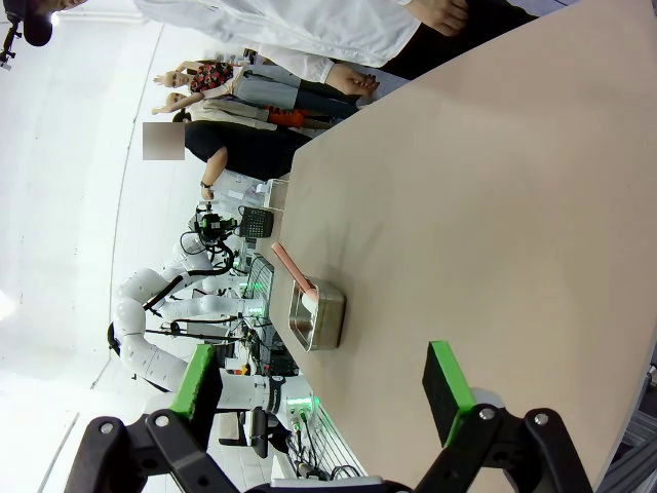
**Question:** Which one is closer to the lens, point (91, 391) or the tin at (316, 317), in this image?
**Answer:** The tin at (316, 317).

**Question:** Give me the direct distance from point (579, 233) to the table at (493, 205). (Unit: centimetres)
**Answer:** About 11.1 cm.

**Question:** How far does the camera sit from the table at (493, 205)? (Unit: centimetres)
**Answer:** About 34.7 cm.

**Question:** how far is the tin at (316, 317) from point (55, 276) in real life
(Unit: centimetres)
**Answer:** About 463.1 cm.

